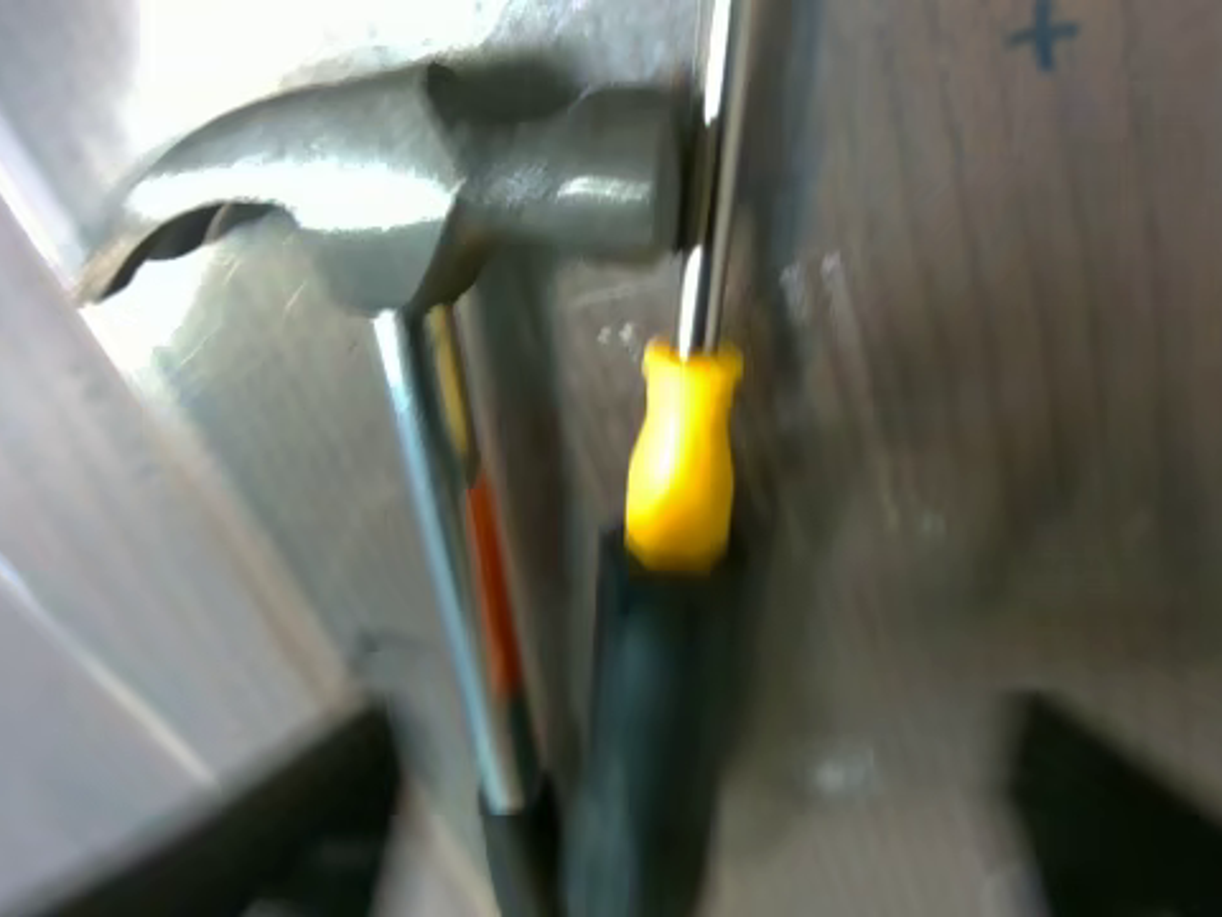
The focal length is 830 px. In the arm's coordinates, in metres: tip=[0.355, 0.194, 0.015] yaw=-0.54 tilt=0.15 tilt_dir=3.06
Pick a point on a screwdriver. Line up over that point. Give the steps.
Screwdriver: at (668, 559)
Spot straight below the gripper: (710, 707)
Offset right in the image ~ -0.005 m
Offset up in the image ~ 0.020 m
Image right, in the arm's axes = (cos(yaw), sin(yaw)) = (cos(-0.54), sin(-0.54)) = (0.858, -0.514)
Image up, in the arm's axes = (-sin(yaw), cos(yaw)) = (0.514, 0.858)
Move = offset right * image right + offset up * image up = -0.005 * (0.858, -0.514) + 0.020 * (0.514, 0.858) = (0.006, 0.020) m
Goal = tip + move = (0.355, 0.194) + (0.006, 0.020) = (0.361, 0.214) m
Distance to move = sqrt(0.006**2 + 0.020**2) = 0.021 m
Lined up before the move (within 0.02 m)? 0.021 >= 0.02, so no
